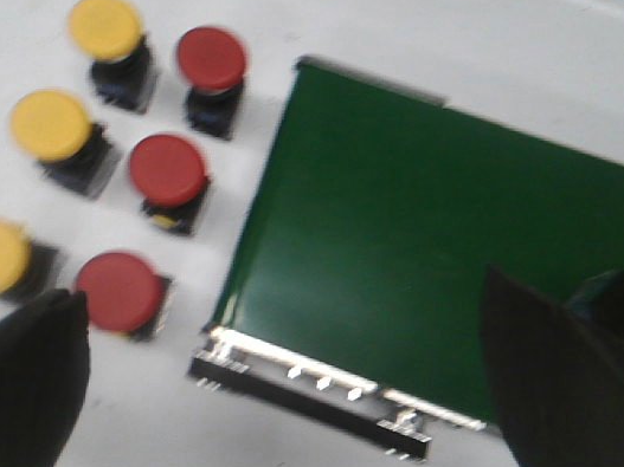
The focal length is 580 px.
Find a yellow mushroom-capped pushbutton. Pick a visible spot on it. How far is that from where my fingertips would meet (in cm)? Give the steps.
Where the fingertips would meet: pixel (280, 358), depth ~ 11.6 cm
Yellow mushroom-capped pushbutton: pixel (51, 124), depth ~ 28.6 cm
Ahead = object depth - fingertip depth = 28.6 - 11.6 = 17.0 cm
Right of the fingertips ~ -11.2 cm
Down from the fingertips ~ -6.6 cm
Total distance = sqrt(ahead**2 + right**2 + down**2) = sqrt(17.0**2 + (-11.2)**2 + (-6.6)**2) = 21.4 cm
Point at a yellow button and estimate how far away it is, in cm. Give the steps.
Location: (104, 21)
Opposite edges: (73, 10), (137, 43)
Apparent span = sqrt((137 - 73)**2 + (43 - 10)**2) = 72 px
Actual span ~ 3.7 cm
Depth = focal length * actual span / apparent span = 580 * 3.7 / 72 = 29.8 cm
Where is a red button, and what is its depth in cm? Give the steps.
Location: (212, 59)
Opposite edges: (177, 57), (245, 57)
Apparent span = 245 - 177 = 68 px
Actual span ~ 3.5 cm
Depth = focal length * actual span / apparent span = 580 * 3.5 / 68 = 29.9 cm
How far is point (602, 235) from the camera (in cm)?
29.0
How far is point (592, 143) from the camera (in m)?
0.381
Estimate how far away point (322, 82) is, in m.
0.305
